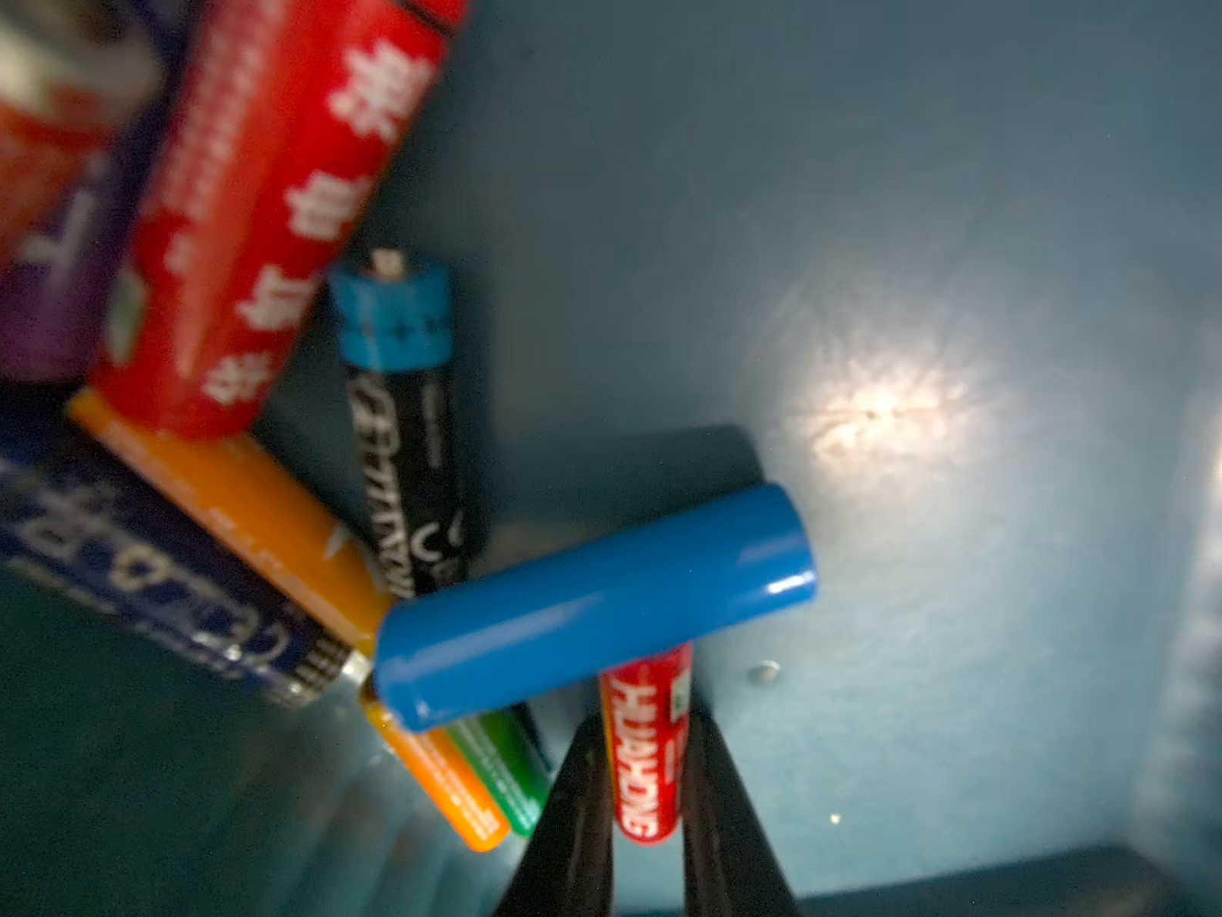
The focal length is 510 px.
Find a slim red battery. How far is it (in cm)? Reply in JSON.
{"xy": [646, 782], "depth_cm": 8.4}
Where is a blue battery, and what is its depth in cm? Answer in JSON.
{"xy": [596, 608], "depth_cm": 5.6}
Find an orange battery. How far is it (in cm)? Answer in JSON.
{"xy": [247, 509], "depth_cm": 6.1}
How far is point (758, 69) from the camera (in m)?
0.045
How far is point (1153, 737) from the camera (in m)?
0.089
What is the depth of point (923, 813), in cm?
10.4
